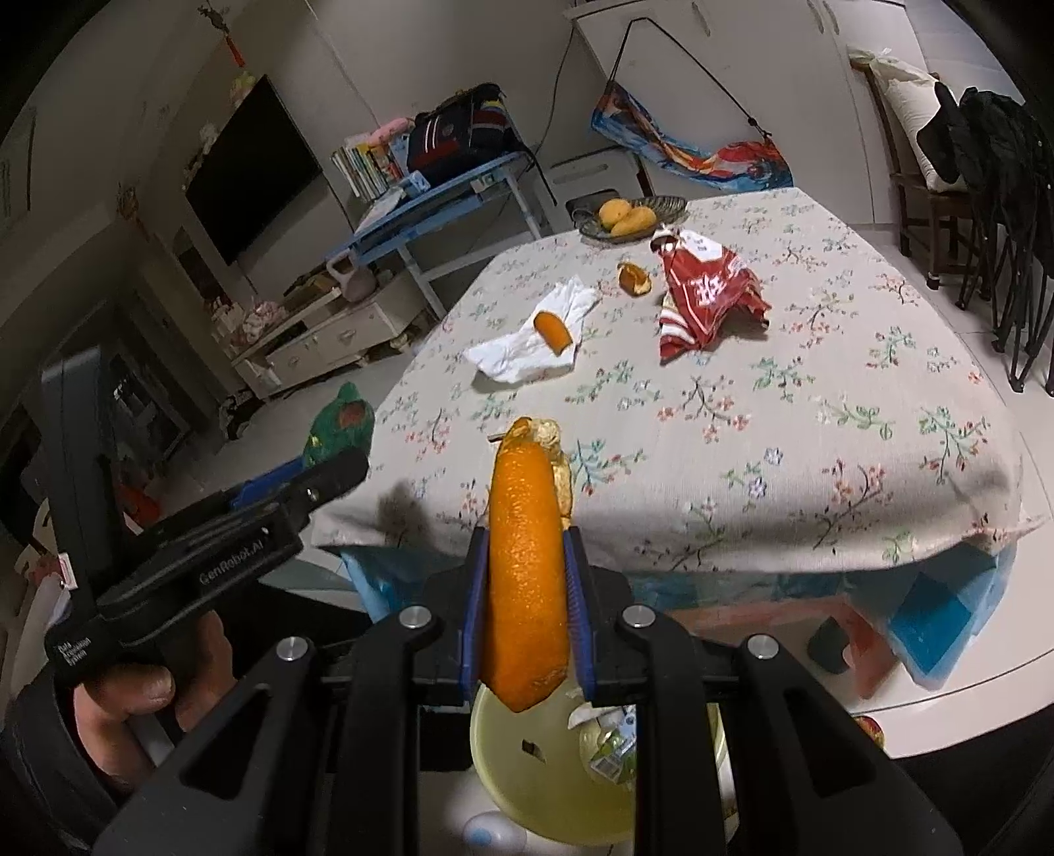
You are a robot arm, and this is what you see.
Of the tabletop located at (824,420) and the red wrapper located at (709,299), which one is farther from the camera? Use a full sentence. Between the red wrapper located at (709,299) and the tabletop located at (824,420), the one lying at greater depth is the red wrapper.
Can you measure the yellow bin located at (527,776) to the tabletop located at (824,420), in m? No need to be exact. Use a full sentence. In the real scene, the yellow bin located at (527,776) and the tabletop located at (824,420) are separated by 0.39 meters, point to point.
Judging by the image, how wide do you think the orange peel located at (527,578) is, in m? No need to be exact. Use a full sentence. To fit around the orange peel located at (527,578), the fingers should spread 0.02 meters.
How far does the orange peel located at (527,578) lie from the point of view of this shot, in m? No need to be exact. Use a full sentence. The orange peel located at (527,578) sits 0.10 meters from the camera.
